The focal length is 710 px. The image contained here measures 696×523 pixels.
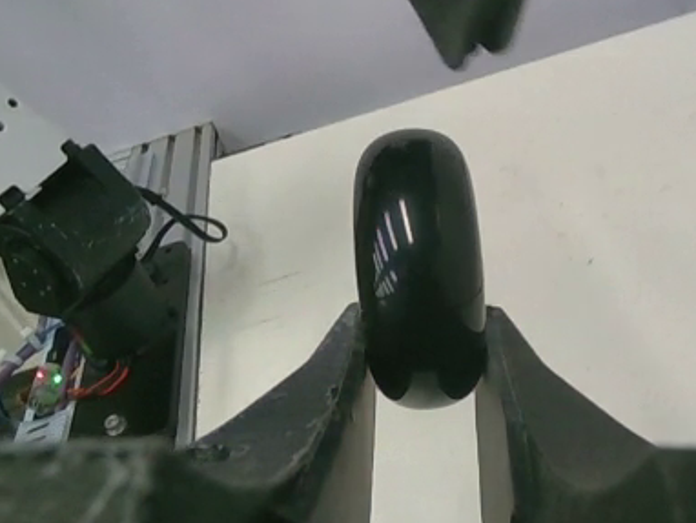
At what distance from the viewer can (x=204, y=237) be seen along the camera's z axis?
570mm

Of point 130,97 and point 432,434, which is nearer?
point 432,434

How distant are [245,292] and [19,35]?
14.56 inches

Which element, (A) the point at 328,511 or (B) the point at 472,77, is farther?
(B) the point at 472,77

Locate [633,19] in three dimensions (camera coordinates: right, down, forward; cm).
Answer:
(31.7, -27.0, 74.8)

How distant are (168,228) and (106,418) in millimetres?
165

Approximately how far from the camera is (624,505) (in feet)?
0.137

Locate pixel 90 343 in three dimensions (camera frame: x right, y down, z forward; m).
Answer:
(-0.170, 0.054, 0.498)

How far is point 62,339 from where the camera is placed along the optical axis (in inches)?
21.81

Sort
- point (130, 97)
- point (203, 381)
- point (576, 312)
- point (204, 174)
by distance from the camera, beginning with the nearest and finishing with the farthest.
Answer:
point (576, 312), point (203, 381), point (204, 174), point (130, 97)

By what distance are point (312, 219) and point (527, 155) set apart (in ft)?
0.599

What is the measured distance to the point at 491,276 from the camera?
47.5 cm

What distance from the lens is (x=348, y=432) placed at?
0.308 ft

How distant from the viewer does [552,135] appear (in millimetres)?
573

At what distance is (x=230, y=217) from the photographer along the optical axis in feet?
2.042

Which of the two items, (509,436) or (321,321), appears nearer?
(509,436)

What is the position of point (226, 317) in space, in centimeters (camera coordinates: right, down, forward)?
(-8.6, 4.0, 52.6)

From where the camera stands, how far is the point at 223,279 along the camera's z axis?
0.561m

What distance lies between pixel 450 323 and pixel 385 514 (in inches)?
11.34

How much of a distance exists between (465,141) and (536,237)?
0.489ft

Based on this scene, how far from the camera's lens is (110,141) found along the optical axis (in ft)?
2.559

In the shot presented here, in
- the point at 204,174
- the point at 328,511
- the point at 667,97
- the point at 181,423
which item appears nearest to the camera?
the point at 328,511

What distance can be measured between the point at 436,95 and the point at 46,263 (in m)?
0.392
